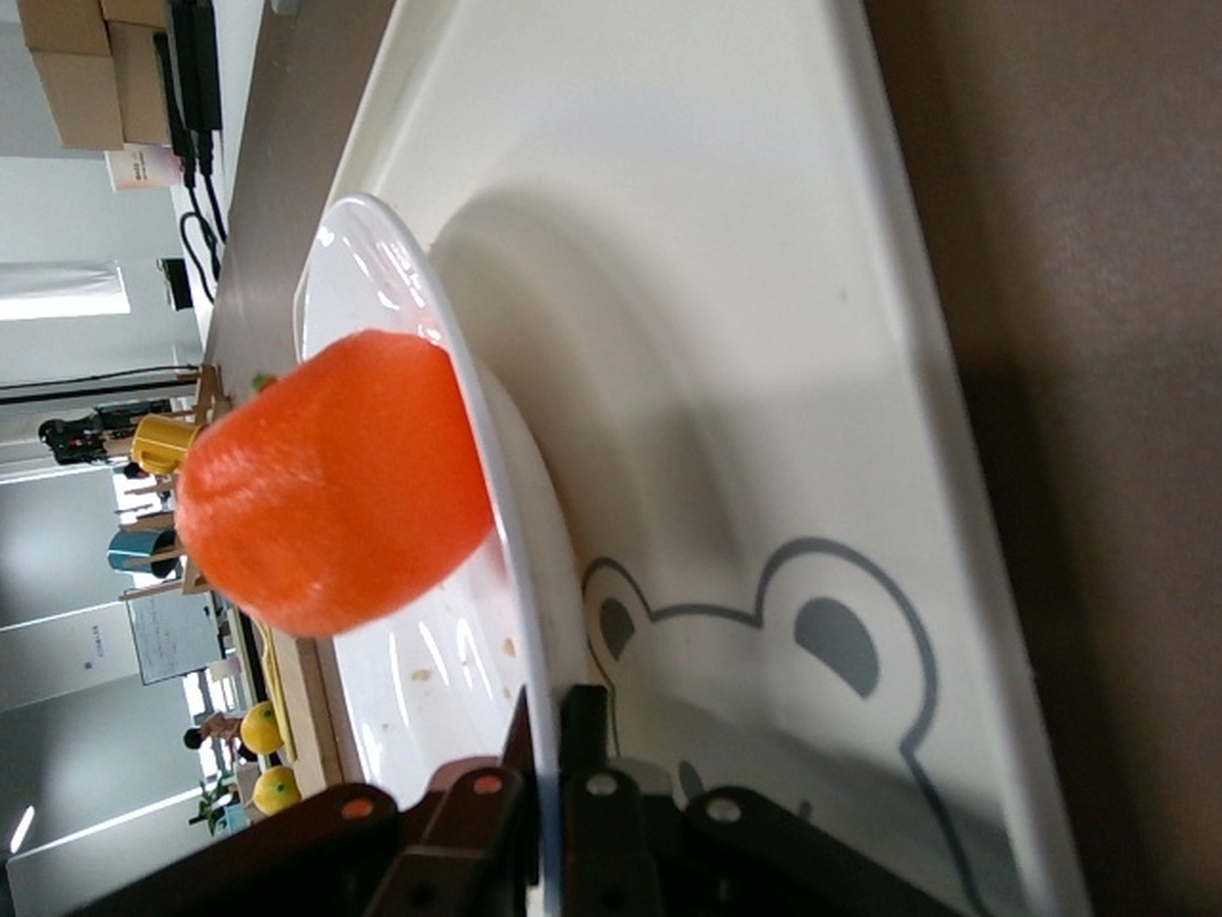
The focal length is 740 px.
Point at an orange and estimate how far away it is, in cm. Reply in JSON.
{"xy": [333, 497], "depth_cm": 13.9}
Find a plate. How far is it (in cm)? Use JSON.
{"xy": [434, 673], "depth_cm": 23.9}
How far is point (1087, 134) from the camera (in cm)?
7.5
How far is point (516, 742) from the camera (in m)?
0.133
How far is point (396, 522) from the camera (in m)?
0.141
